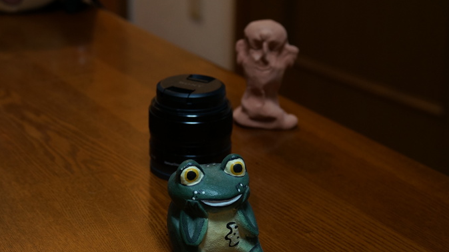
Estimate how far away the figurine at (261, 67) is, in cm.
82.0
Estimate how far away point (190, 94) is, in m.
0.721
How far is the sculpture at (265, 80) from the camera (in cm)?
82.0
